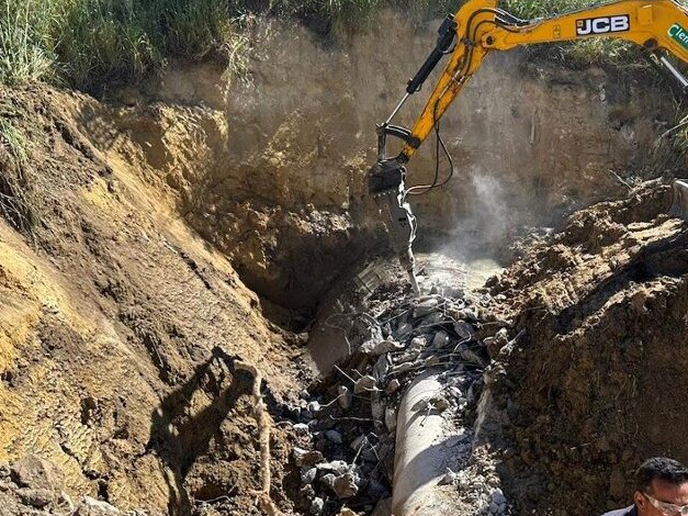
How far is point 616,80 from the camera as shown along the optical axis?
8.87 meters

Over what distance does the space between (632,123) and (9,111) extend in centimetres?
557

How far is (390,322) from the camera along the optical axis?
758cm

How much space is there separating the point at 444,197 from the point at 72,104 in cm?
356

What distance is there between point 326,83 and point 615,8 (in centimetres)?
345

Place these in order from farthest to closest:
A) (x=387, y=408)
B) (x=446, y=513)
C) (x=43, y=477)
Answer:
1. (x=387, y=408)
2. (x=446, y=513)
3. (x=43, y=477)

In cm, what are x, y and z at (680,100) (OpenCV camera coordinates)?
(325, -152, 853)

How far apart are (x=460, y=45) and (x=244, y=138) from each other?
2779 millimetres

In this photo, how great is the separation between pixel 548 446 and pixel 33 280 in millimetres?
3379

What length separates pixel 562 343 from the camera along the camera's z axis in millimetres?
5971

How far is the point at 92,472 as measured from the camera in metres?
5.23

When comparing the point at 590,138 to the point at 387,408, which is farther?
the point at 590,138

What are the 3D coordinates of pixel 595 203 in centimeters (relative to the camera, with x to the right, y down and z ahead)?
(237, -51, 845)

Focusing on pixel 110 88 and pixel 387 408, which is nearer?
pixel 387 408

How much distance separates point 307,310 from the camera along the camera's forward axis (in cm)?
857

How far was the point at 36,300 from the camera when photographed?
575 cm

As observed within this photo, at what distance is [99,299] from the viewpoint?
250 inches

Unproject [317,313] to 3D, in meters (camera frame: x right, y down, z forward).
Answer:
(-0.23, 0.50, 8.42)

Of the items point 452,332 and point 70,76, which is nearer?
point 452,332

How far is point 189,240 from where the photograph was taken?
7.88 metres

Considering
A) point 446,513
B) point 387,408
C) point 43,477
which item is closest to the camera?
point 43,477

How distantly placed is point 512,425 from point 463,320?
1324 mm

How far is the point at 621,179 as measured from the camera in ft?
27.8
